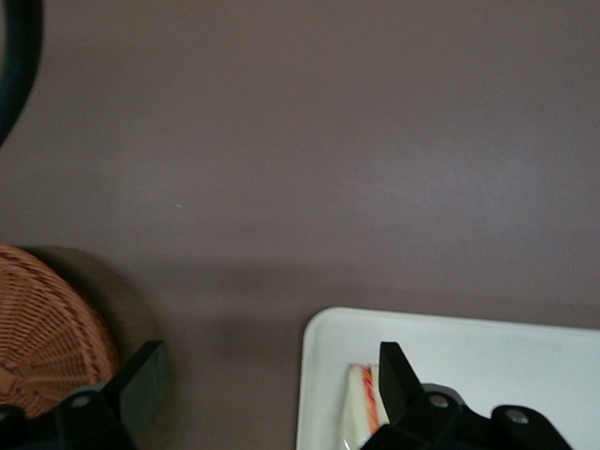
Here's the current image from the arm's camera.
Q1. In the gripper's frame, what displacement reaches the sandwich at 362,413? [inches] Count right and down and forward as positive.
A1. (+2.6, +5.4, +5.4)

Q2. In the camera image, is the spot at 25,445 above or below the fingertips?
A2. below

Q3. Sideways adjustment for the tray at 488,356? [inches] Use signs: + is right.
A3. +7.3

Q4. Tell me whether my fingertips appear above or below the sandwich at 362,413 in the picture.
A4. above

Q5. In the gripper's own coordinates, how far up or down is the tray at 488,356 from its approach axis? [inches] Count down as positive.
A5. +3.6

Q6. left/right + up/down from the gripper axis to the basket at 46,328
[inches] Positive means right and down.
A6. (-9.7, +3.2)

